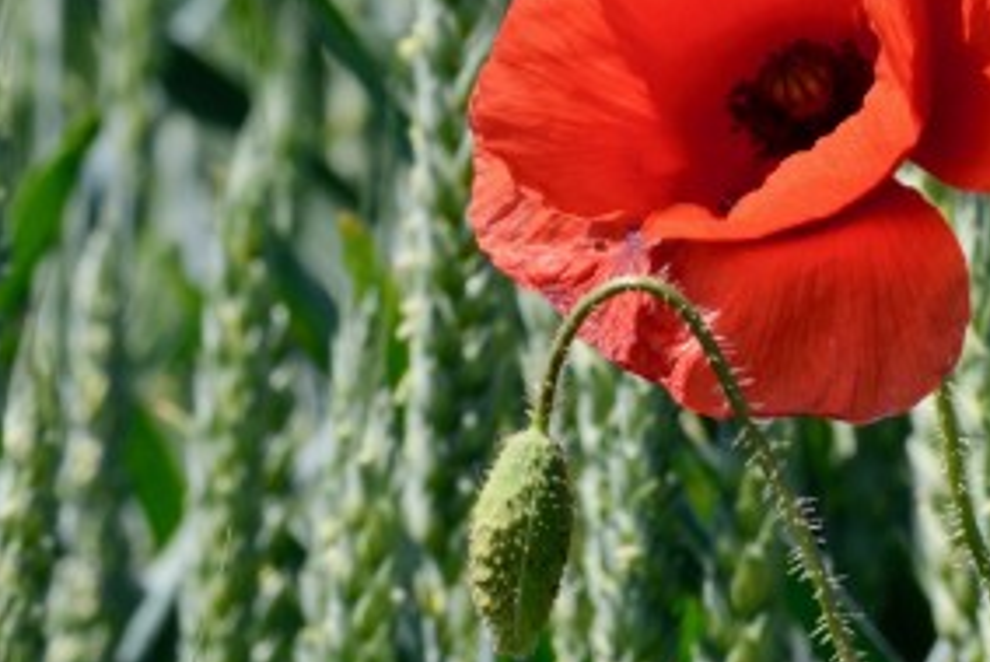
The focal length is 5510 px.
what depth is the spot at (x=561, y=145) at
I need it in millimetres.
The spot at (x=561, y=145) has a depth from the camera of 526 mm.
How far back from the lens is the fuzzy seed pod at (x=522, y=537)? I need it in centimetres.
The range from the camera to the fuzzy seed pod at (x=522, y=537) is 49 cm.
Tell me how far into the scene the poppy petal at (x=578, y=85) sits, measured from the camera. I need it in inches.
In camera coordinates, the poppy petal at (x=578, y=85) has a depth of 21 in.
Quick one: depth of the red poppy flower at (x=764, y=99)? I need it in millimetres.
The distance from the camera to the red poppy flower at (x=764, y=99) is 542 mm.
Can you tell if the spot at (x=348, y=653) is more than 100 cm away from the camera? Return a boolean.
False
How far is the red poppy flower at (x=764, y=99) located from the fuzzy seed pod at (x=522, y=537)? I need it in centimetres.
The estimated distance from the fuzzy seed pod at (x=522, y=537) to the red poppy flower at (x=764, y=99) is 7 cm.
